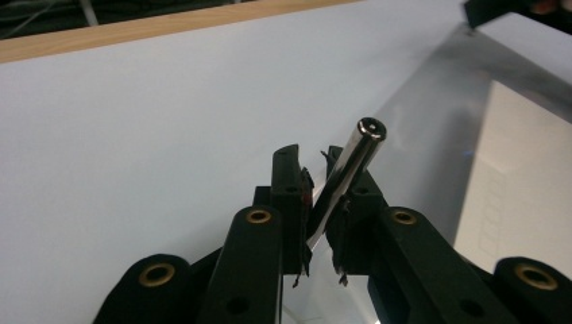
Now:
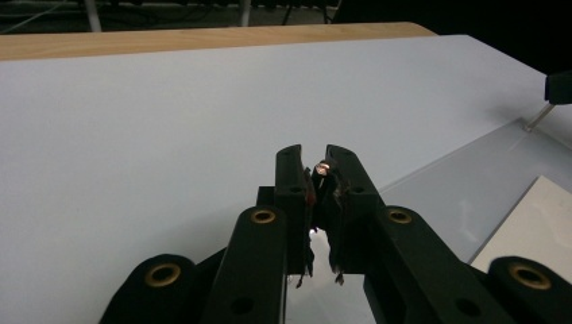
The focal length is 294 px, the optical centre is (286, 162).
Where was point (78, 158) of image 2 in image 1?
[96, 130]
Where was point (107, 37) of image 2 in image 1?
[104, 29]
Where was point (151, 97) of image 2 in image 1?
[148, 77]
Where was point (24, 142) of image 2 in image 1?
[53, 122]
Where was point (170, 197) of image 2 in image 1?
[170, 153]
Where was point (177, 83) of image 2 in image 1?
[168, 63]
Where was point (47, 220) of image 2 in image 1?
[80, 176]
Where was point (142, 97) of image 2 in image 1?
[140, 78]
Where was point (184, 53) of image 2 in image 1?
[172, 36]
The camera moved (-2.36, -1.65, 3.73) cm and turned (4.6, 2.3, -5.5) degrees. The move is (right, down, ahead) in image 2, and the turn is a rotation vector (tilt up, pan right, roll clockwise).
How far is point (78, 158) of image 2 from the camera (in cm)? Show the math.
Match in image 1: (96, 130)
Lens distortion: small
Corrected for the turn = (96, 130) rotated by (-4.6, -2.3, 5.5) degrees = (83, 134)
Disparity in y = 134 - 158 = -24 px
Pixels from centre = 134 - 162 = -28 px
Depth = (focal length * move down - pixels from centre * move ahead) / disparity = (294 * (-1.65) - (-28) * 3.73) / (-24) = (-485.1 - (-104.44)) / (-24) = -380.66 / (-24) = 15.9 cm
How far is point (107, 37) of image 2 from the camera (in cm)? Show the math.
Match in image 1: (104, 29)
Lens distortion: small
Corrected for the turn = (104, 29) rotated by (-4.6, -2.3, 5.5) degrees = (107, 37)
Disparity in x = 107 - 107 = 0 px, too small to triangulate
Depth by eye ~ 29.0 cm
